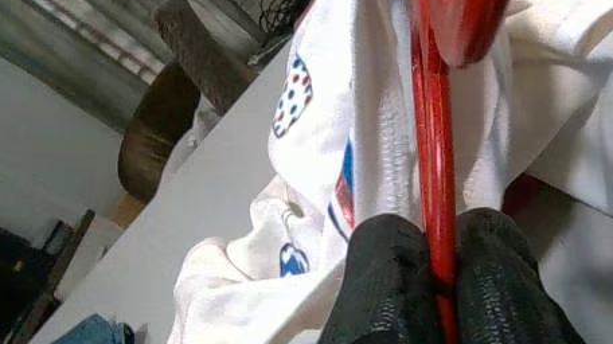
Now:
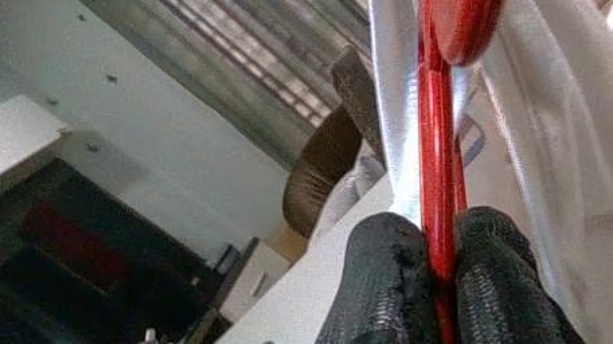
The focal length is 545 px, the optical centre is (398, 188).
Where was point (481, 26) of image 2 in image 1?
on the gripper
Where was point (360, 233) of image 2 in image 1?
on the gripper
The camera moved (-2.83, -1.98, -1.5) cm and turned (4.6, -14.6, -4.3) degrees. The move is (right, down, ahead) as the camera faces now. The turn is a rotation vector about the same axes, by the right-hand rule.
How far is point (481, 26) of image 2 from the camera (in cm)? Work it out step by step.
Match in image 1: it moves with the camera, so can't triangulate
Depth by eye ≈ 6.1 cm
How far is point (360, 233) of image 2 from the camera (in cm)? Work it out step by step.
Match in image 1: it moves with the camera, so can't triangulate
Depth by eye ≈ 8.4 cm
